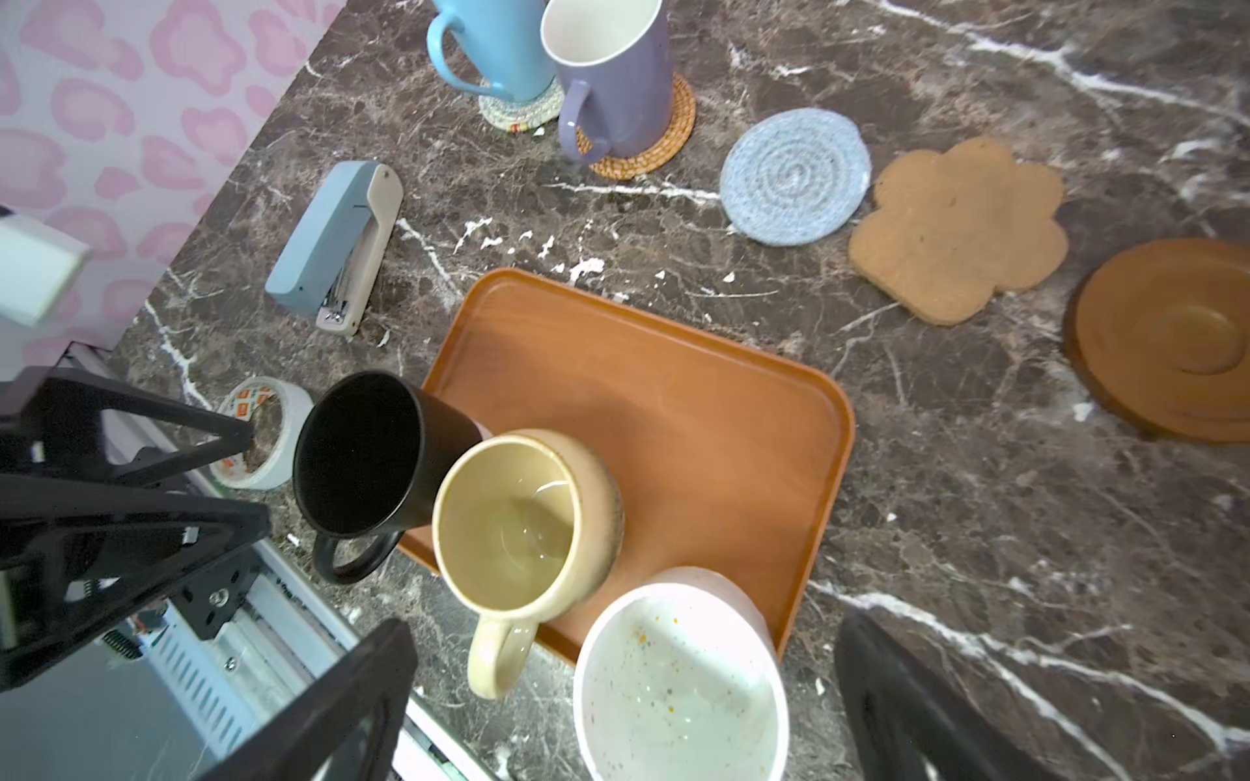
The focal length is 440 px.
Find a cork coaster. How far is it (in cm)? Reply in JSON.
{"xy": [961, 234], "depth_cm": 28.4}
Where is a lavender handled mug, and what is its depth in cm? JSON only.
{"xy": [605, 39], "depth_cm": 32.8}
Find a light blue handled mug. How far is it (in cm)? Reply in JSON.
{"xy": [492, 28], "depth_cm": 34.2}
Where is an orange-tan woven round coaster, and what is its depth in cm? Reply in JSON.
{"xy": [622, 169], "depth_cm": 36.9}
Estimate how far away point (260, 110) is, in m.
0.572
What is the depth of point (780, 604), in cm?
26.1
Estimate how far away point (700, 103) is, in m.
0.372
